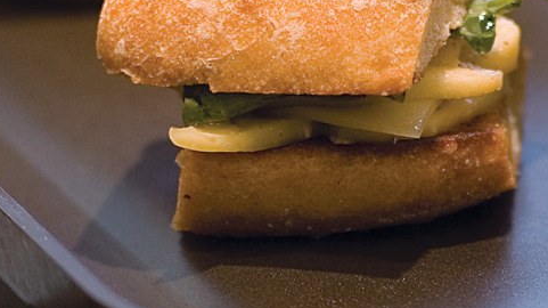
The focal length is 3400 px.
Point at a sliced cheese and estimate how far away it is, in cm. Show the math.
Location: (382, 114)
Edge pixels: (171, 142), (517, 62)
Size in the image = √((517 − 171)² + (142 − 62)²) = 355 px
True size ≈ 7.8 cm
Distance = focal length × true size ÷ size in the image = 3400 × 7.8 ÷ 355 = 74.7 cm
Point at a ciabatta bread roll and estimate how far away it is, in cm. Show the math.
Location: (330, 45)
Edge pixels: (99, 35), (520, 54)
Size in the image = √((520 − 99)² + (54 − 35)²) = 421 px
True size ≈ 9.1 cm
Distance = focal length × true size ÷ size in the image = 3400 × 9.1 ÷ 421 = 73.5 cm
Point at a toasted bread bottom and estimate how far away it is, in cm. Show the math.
Location: (349, 183)
Edge pixels: (178, 204), (520, 161)
Size in the image = √((520 − 178)² + (204 − 161)²) = 345 px
True size ≈ 7.5 cm
Distance = focal length × true size ÷ size in the image = 3400 × 7.5 ÷ 345 = 73.9 cm
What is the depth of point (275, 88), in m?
0.73
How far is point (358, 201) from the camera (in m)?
0.74
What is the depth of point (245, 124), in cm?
73.8
